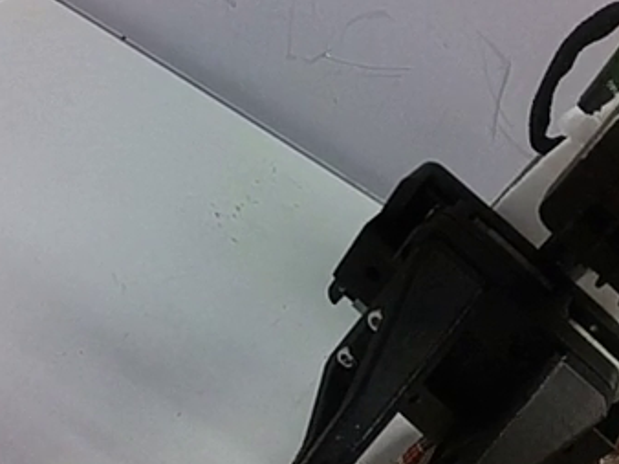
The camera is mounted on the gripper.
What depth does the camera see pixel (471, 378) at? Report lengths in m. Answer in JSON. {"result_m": 0.177}
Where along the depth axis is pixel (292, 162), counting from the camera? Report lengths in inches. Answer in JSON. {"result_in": 27.9}
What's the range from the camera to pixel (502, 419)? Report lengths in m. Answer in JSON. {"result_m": 0.143}
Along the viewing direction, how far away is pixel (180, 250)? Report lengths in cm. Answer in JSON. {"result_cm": 56.7}
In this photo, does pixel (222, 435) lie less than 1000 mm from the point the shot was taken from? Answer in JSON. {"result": true}
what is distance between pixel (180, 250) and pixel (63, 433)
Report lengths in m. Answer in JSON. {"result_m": 0.209}
